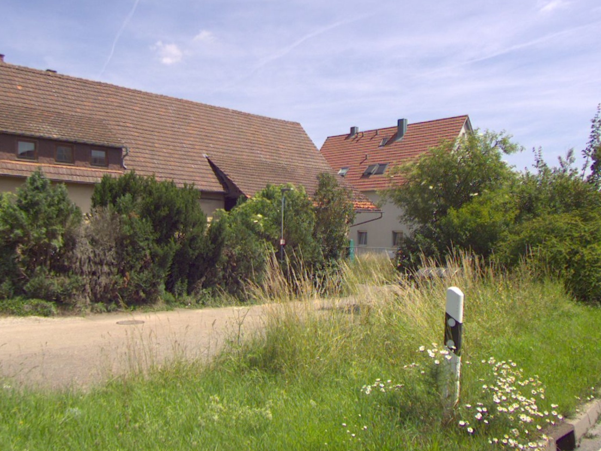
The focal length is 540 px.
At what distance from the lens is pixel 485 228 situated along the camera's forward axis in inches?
614

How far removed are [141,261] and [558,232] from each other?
11330 millimetres

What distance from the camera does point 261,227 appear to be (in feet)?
65.5

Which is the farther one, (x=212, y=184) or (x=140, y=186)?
(x=212, y=184)

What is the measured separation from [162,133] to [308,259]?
1307 centimetres

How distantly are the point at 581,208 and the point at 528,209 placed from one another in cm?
159

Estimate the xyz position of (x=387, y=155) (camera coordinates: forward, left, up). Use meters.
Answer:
(48.22, -7.32, 5.79)

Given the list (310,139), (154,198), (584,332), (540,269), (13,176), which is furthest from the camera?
(310,139)

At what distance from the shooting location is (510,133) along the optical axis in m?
17.1

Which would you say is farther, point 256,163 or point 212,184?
point 256,163

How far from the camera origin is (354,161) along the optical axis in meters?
50.2

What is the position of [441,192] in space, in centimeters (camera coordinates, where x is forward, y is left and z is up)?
(1888, -466, 104)

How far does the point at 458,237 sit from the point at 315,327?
1046 centimetres

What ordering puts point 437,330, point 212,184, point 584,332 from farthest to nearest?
point 212,184 > point 584,332 > point 437,330

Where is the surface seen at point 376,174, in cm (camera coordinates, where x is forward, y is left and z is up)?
(4722, -629, 412)

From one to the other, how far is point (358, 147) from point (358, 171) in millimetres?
3570

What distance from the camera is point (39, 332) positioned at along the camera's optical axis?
12189 millimetres

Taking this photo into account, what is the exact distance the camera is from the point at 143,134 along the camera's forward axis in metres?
28.5

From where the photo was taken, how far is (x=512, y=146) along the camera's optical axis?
16902 millimetres

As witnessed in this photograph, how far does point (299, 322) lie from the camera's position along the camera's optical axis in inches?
251

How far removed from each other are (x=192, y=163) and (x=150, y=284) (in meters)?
13.2

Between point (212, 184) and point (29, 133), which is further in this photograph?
point (212, 184)

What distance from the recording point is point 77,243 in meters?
15.2
